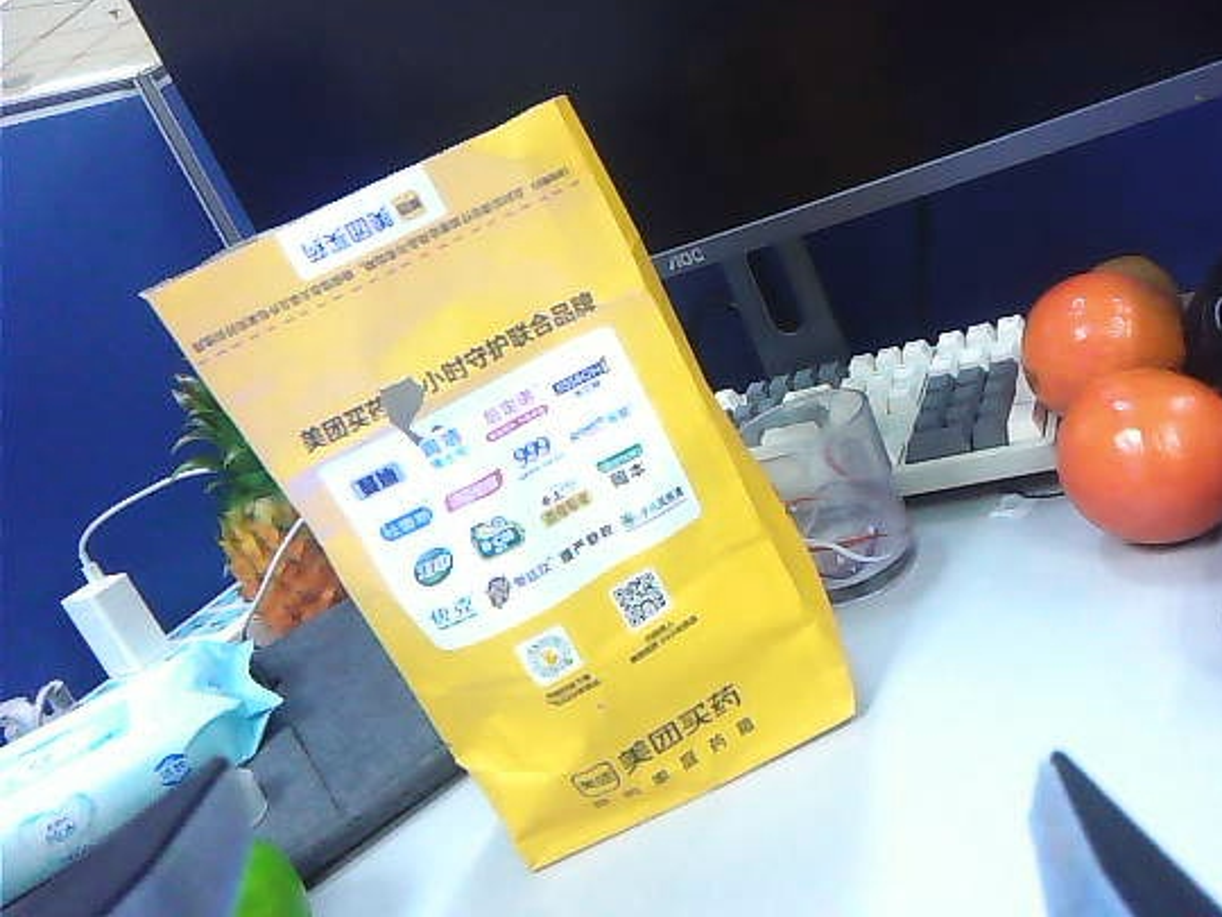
Measure the bag at (510, 512) for me, longest side. Answer in a sentence. Answer: Measured along its longest side, the bag at (510, 512) is about 10.6 inches.
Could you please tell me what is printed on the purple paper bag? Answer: The bag is yellow, with Chinese text, logos and QR codes.
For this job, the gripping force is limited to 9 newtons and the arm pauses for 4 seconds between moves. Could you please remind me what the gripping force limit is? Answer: The gripping force limit is 9 newtons.
width check, the bag at (510, 512) vs 3 inches: is it wider Answer: yes
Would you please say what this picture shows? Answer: A printed paper bag stands on a white desk, surrounded by fruit, a keyboard, a monitor and other items.
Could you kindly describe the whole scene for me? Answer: The view is tilted and shows a white desk with a paper bag in the middle, in front of a dark monitor and blue partitions. To the right are a keyboard, a clear cup and round orange-red fruit, while a pineapple, a grey box-like item and a light blue packet are on the left. Two gripper jaws show at the bottom edge.
